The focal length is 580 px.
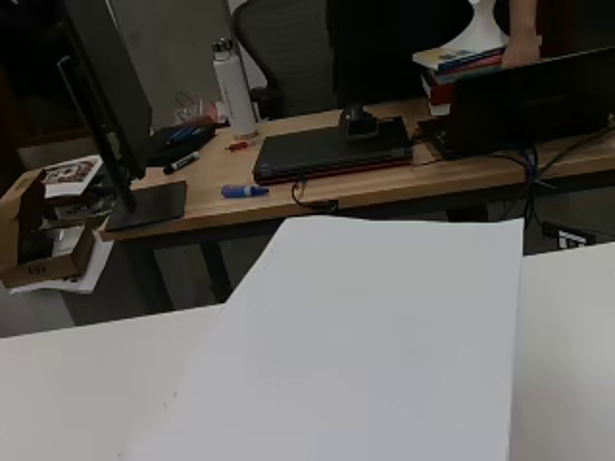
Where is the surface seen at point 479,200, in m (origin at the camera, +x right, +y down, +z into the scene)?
(0.348, -0.061, 1.202)

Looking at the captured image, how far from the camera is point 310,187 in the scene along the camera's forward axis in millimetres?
1272

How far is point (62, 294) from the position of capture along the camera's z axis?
5.222 feet

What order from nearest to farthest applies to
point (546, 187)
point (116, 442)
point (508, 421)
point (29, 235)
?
point (508, 421) < point (116, 442) < point (546, 187) < point (29, 235)

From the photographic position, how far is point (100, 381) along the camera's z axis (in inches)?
27.81

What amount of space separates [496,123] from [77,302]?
118.9 centimetres

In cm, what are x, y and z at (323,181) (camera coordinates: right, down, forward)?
(3.0, -10.9, 128.7)

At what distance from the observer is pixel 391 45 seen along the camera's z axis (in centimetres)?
154.3

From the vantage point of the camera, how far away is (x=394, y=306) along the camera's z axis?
41.6 cm

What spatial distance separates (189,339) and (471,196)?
69.8 cm

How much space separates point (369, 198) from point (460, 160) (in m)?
0.22

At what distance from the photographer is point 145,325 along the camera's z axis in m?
0.79

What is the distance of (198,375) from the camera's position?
393 millimetres

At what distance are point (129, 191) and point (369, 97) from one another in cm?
71.6

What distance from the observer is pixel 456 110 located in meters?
1.18

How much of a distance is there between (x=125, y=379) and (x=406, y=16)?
1182 millimetres

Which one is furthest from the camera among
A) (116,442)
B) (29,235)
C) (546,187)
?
(29,235)

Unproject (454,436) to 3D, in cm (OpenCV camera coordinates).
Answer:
(7.7, 11.1, 31.6)

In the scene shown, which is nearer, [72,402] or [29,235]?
[72,402]

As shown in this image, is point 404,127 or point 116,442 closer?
point 116,442

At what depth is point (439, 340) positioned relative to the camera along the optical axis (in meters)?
0.38

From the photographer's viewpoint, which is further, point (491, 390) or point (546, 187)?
point (546, 187)

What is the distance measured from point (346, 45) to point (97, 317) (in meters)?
1.04
